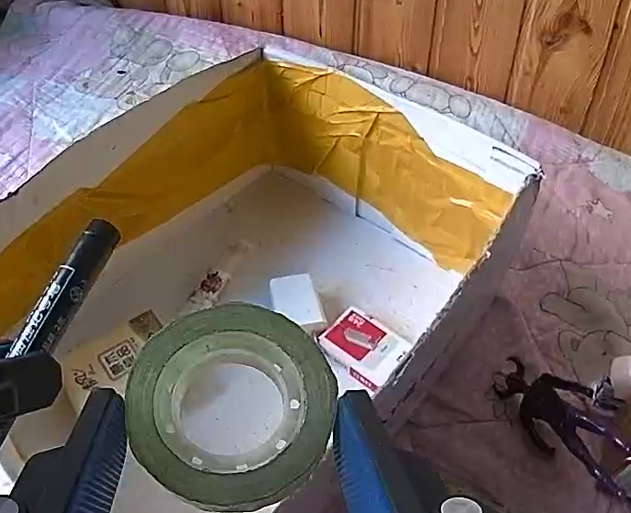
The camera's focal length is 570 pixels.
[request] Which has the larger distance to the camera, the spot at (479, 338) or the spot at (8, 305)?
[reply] the spot at (479, 338)
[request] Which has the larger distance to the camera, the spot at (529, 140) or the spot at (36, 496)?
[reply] the spot at (529, 140)
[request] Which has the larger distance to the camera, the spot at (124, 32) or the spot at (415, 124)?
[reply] the spot at (124, 32)
